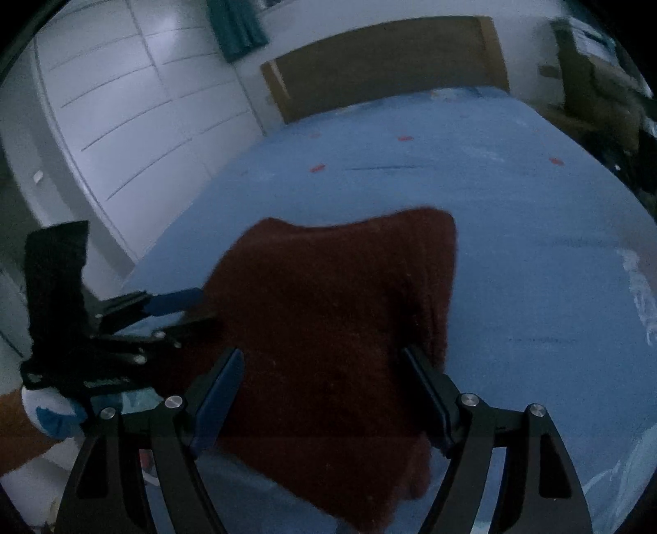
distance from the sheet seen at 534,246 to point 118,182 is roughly 147 cm
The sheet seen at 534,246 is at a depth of 22 cm.
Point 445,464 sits 13 cm from the camera.
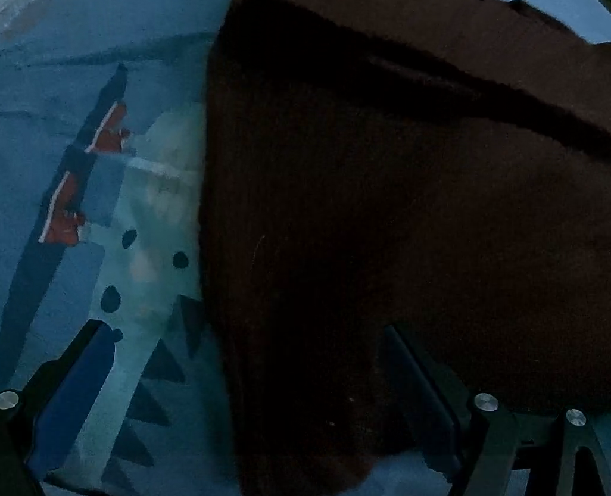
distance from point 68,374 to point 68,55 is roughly 30 cm
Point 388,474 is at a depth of 15 cm.
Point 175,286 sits 18 cm from the camera.
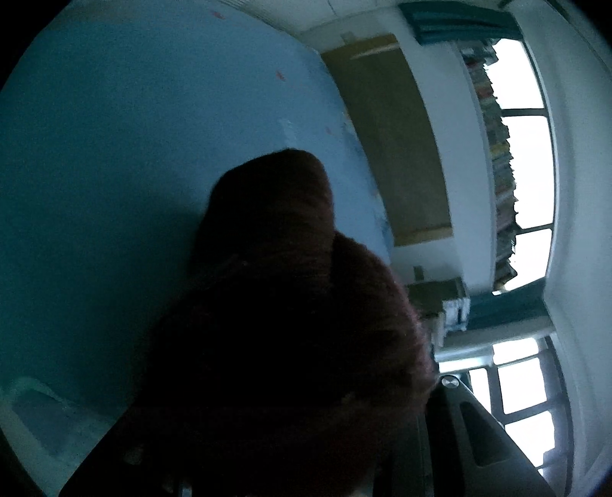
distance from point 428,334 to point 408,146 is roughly 145 cm
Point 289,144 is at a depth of 45 cm.
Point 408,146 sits 140 cm from the camera.
